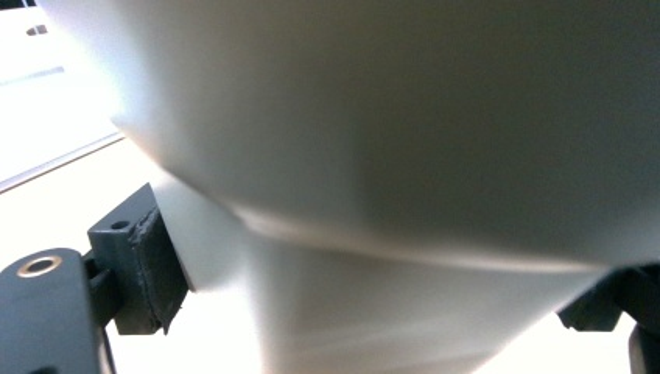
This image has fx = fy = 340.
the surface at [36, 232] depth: 15.0 cm
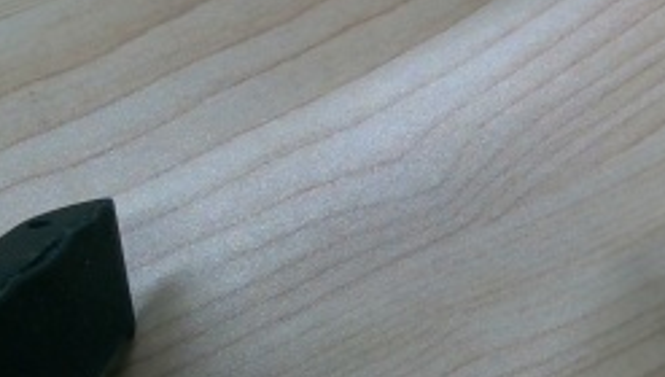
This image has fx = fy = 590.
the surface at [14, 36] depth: 12.9 cm
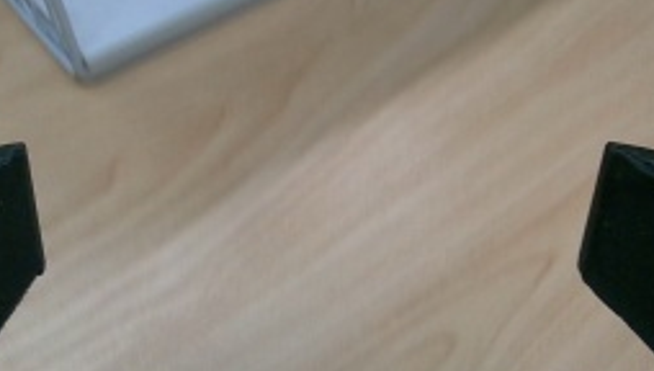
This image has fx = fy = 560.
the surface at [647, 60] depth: 27.3 cm
